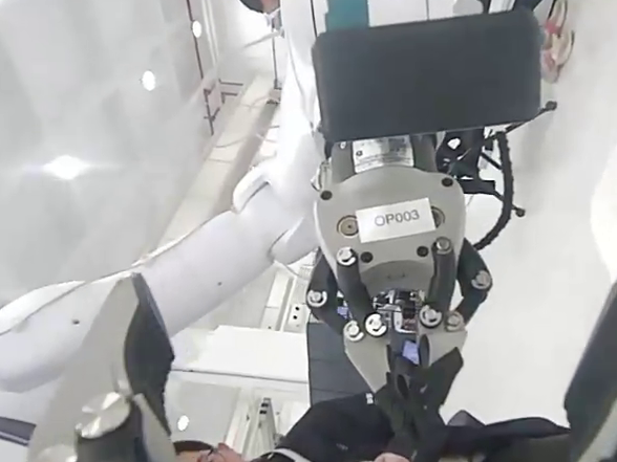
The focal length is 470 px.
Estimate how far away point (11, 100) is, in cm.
425.3
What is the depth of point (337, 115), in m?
0.142
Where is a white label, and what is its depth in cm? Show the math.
Pixel: (397, 220)
Edge pixels: (357, 226), (431, 214)
Size in the image = √((431 − 357)² + (226 − 214)²) = 75 px
Physical size ≈ 3.5 cm
Depth = focal length × physical size / size in the image = 470 × 3.5 / 75 = 21.9 cm
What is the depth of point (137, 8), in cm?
539.9
